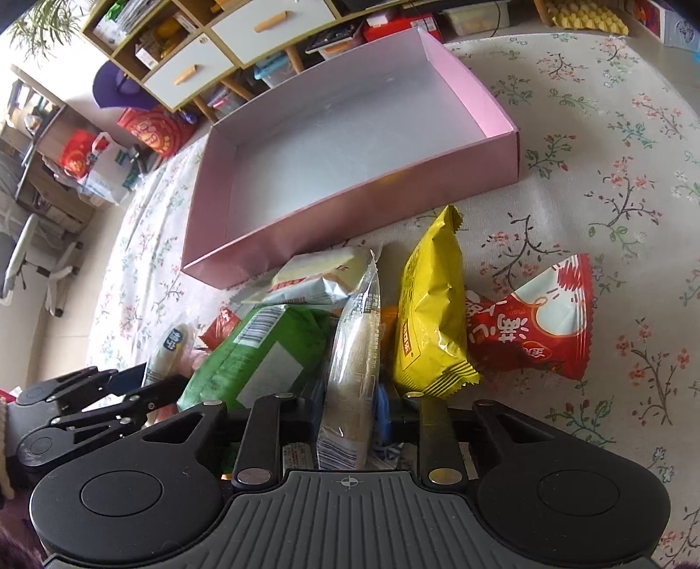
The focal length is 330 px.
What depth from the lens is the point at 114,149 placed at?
50.03 inches

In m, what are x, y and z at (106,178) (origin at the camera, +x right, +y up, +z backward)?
(-1.312, 0.663, -1.303)

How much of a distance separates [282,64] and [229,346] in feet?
3.76

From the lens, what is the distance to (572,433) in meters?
0.13

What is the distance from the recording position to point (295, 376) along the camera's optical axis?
158mm

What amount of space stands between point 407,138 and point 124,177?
5.949ft

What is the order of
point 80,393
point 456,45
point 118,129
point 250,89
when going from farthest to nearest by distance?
point 118,129, point 250,89, point 456,45, point 80,393

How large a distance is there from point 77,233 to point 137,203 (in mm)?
2257

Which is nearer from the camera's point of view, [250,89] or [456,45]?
[456,45]

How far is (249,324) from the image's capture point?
0.562 feet

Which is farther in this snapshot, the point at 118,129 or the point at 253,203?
the point at 118,129

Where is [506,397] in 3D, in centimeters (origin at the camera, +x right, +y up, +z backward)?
(8.0, -4.9, -15.0)

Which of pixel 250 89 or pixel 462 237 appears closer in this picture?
pixel 462 237

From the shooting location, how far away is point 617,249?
143 mm

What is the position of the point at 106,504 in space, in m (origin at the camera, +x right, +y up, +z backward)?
(-0.045, -0.037, -0.038)

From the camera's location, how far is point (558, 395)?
5.42 inches

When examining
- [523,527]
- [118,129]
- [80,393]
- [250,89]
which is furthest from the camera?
[118,129]

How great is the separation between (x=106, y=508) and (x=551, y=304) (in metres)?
0.15

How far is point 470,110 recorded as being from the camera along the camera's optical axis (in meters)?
0.22

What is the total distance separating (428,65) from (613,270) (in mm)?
261

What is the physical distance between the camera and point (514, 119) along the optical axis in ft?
0.66

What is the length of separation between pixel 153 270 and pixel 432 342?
0.35 meters

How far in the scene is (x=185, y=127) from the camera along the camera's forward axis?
120.2 cm
